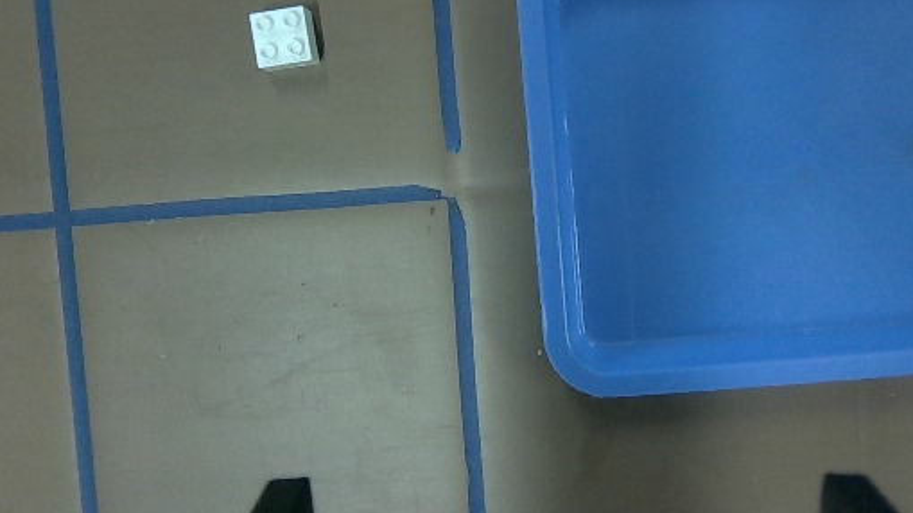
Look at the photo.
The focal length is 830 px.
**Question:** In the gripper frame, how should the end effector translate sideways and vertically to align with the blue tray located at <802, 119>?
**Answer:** 0.161 meters right, 0.059 meters up

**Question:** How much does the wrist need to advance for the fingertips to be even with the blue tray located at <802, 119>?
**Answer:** 0.345 meters

